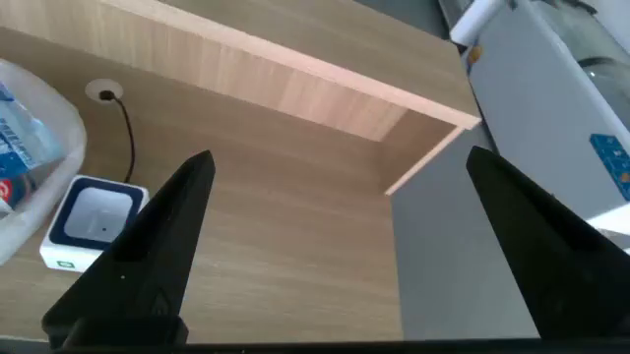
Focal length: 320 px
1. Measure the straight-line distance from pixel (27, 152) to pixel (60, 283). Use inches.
About 7.1 inches, straight-line.
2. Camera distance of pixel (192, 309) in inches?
It's roughly 17.9 inches from the lens.
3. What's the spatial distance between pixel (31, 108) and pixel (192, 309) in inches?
About 13.5 inches, straight-line.
